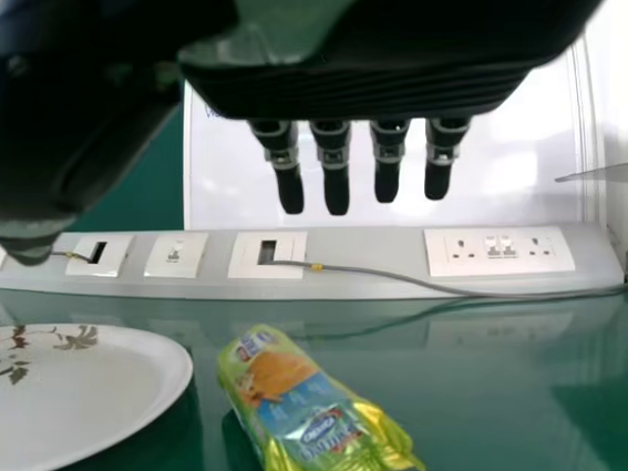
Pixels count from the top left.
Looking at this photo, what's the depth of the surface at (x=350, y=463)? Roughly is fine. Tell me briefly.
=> About 15 cm.
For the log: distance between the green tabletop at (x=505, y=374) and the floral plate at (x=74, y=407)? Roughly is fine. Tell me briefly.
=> It's about 30 cm.
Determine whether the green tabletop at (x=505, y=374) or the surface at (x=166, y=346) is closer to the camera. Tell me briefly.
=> The closer one is the green tabletop at (x=505, y=374).
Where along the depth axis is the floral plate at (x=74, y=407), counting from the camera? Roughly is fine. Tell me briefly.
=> Approximately 23 cm.
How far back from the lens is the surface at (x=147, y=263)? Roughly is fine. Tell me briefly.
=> It's 62 cm away.
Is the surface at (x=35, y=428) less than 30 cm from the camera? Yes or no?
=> Yes
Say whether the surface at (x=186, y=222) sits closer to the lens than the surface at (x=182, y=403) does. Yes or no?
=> No
